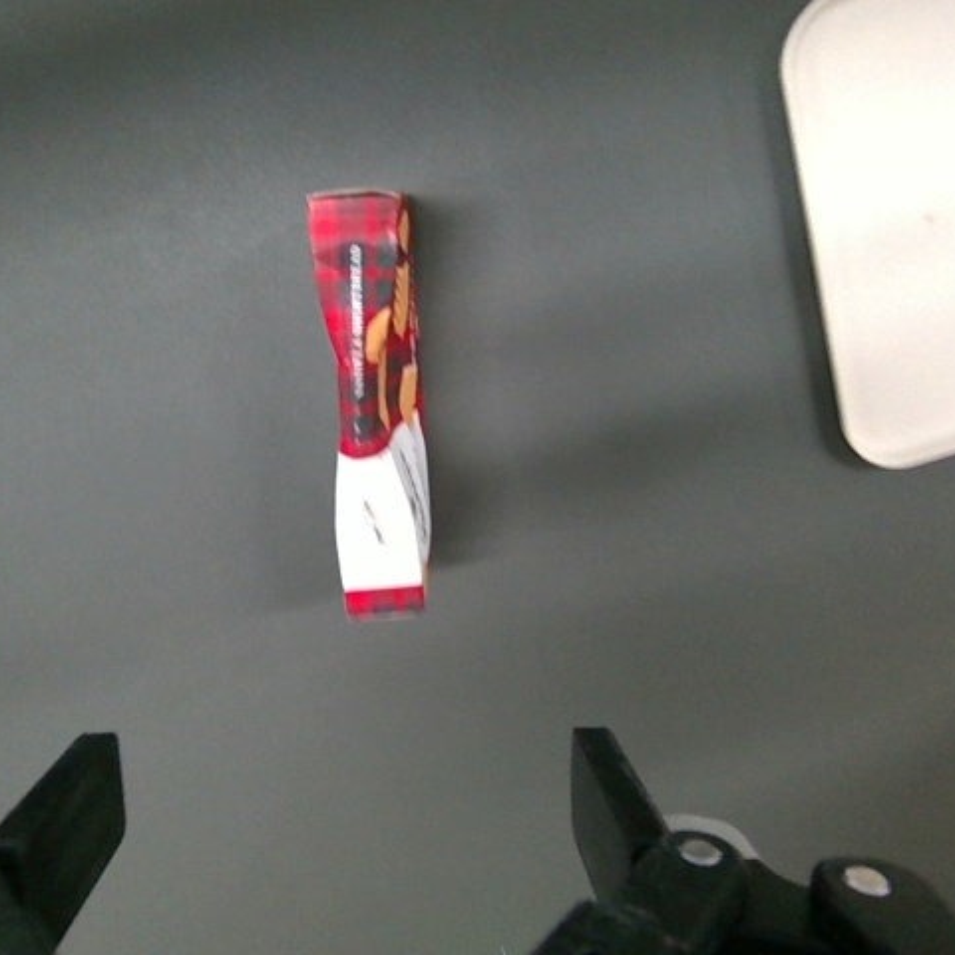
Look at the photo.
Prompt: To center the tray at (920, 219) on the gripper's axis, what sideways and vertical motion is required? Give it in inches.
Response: Right by 11.9 inches and up by 6.1 inches.

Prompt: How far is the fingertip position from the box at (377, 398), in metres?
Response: 0.224 metres.

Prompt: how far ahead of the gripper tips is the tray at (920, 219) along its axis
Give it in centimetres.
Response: 28.8 centimetres.

